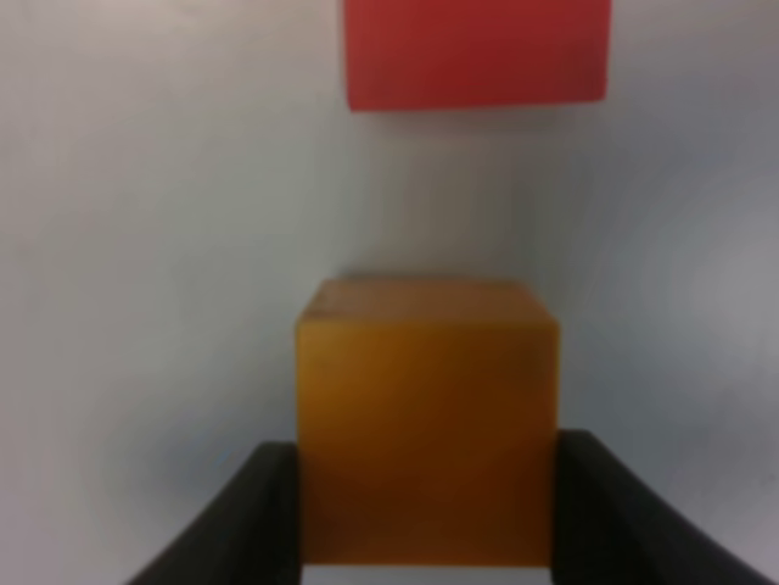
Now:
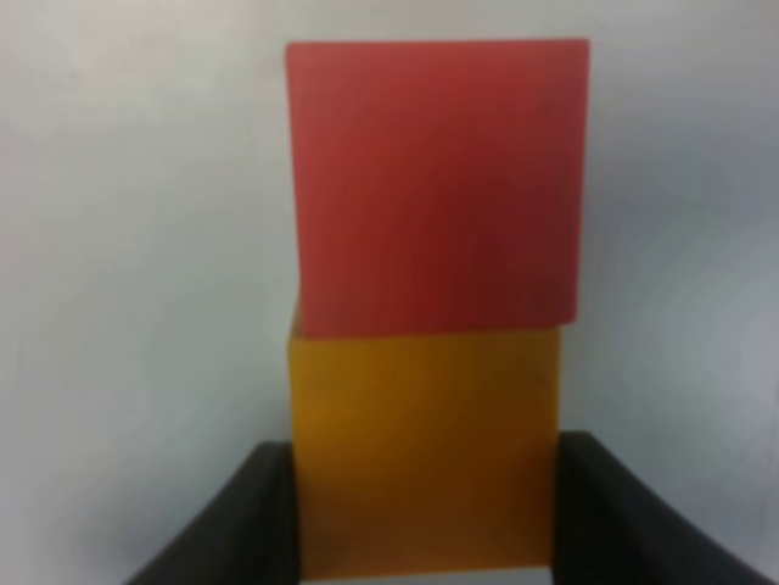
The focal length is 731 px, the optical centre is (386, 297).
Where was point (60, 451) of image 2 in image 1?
[101, 253]
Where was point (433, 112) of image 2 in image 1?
out of view
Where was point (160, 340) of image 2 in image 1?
[196, 148]
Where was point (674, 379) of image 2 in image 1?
[677, 210]
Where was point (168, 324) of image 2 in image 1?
[204, 132]
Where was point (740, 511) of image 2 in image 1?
[729, 342]
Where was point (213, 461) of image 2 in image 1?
[244, 270]
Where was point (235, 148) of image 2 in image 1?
out of view
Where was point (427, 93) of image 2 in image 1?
out of view
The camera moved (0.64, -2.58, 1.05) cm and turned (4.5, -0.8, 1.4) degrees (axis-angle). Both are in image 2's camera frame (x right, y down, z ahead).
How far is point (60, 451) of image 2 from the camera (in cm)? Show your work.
In image 1: (101, 253)
Lens distortion: small
Without the rotation = (101, 253) rotated by (-4.5, 0.8, -1.4) degrees = (113, 317)
Disparity in y = 317 - 451 = -134 px
Pixels from centre = 317 - 297 = 20 px
Depth = (focal length * move down - pixels from centre * move ahead) / disparity = (731 * (-2.58) - 20 * 1.05) / (-134) = (-1885.98 - 21) / (-134) = -1906.98 / (-134) = 14.2 cm
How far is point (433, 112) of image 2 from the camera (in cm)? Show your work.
In image 1: out of view, so can't triangulate
Depth ≈ 9.6 cm
